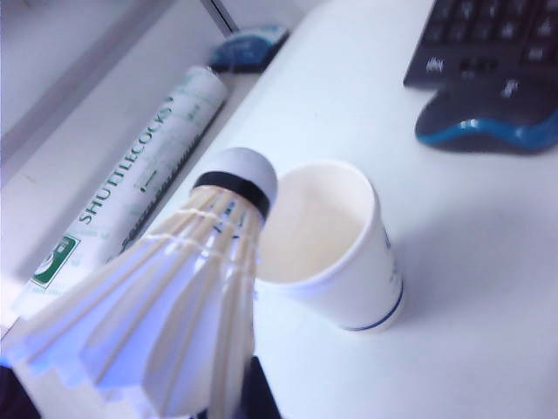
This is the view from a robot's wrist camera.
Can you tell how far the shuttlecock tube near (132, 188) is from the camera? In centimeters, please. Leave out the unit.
50.0
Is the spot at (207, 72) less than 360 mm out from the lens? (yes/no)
no
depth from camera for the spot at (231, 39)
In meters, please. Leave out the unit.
0.666
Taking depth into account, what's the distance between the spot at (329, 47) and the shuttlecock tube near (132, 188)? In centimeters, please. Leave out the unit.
29.2
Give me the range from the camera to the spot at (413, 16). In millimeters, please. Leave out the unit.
403
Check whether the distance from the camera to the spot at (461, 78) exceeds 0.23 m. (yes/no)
yes
